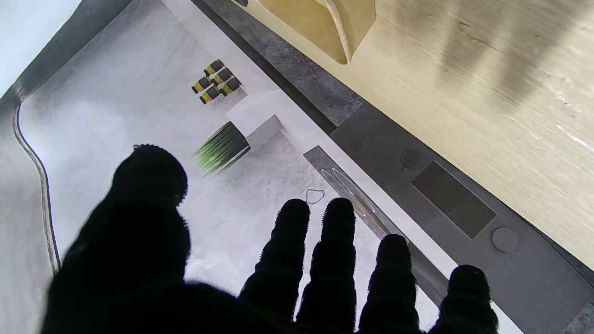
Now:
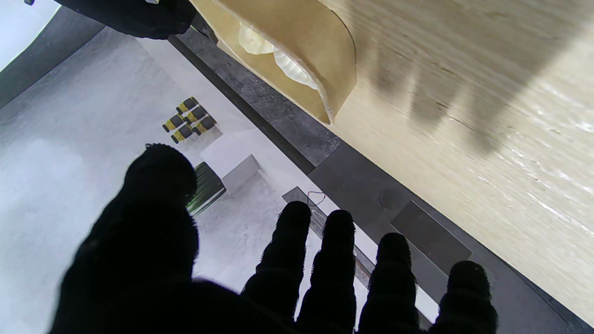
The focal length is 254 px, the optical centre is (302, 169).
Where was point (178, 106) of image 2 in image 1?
[205, 69]
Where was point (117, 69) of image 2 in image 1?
[149, 35]
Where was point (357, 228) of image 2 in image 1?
[377, 186]
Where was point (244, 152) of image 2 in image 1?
[267, 112]
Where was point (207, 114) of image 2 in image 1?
[232, 76]
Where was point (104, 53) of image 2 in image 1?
[138, 19]
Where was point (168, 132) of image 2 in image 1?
[196, 94]
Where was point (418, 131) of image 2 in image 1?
[442, 68]
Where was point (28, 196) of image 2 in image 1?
[77, 153]
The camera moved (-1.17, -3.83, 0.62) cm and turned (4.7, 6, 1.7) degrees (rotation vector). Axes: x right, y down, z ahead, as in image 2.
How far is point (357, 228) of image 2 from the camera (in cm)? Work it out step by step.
Match in image 1: (377, 186)
Lens distortion: small
With the camera's turn undone = (377, 186) rotated by (-4.7, -6, -1.7) degrees = (350, 205)
Shift in y = 205 - 228 = -23 px
Pixels from centre = 205 - 169 = 36 px
Depth = (focal length * move down - pixels from centre * move ahead) / shift = (254 * (-3.83) - 36 * 0.62) / (-23) = (-972.82 - 22.32) / (-23) = -995.14 / (-23) = 43.3 cm
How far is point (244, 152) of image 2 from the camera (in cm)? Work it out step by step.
Match in image 1: (267, 112)
Lens distortion: small
With the camera's turn undone = (267, 112) rotated by (-4.7, -6, -1.7) degrees = (239, 134)
Shift in y = 134 - 152 = -18 px
Pixels from centre = 134 - 169 = -35 px
Depth = (focal length * move down - pixels from centre * move ahead) / shift = (254 * (-3.83) - (-35) * 0.62) / (-18) = (-972.82 - (-21.7)) / (-18) = -951.12 / (-18) = 52.8 cm
